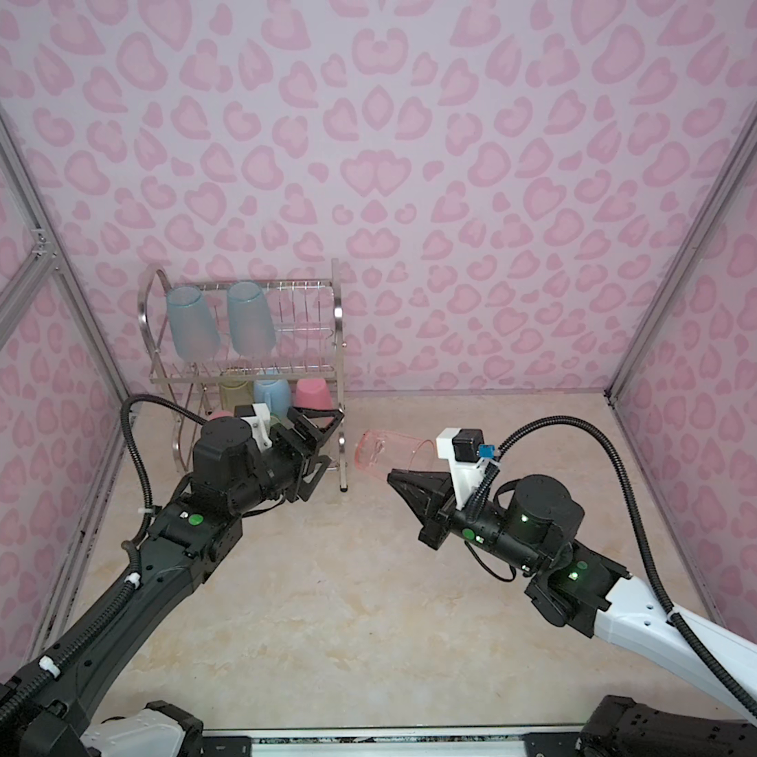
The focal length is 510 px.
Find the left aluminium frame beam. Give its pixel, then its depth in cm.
(42, 258), 90.7 cm
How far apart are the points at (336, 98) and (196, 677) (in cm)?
94.8
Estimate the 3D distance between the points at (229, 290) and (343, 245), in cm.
26.7
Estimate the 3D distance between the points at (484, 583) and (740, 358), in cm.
59.4
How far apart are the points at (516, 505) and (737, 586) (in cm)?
65.2
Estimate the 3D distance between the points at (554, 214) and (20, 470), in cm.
106.2
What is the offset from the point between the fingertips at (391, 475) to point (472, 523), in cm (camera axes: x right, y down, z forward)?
8.8, 5.2, -7.4
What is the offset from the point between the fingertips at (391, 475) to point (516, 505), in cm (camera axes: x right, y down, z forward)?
11.8, 2.2, -13.8
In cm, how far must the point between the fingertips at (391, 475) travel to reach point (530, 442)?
18.5
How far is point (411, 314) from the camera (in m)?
1.103
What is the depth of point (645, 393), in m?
1.169
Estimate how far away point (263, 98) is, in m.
0.803
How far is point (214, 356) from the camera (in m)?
0.913
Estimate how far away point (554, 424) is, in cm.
57.0
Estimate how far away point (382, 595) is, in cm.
91.7
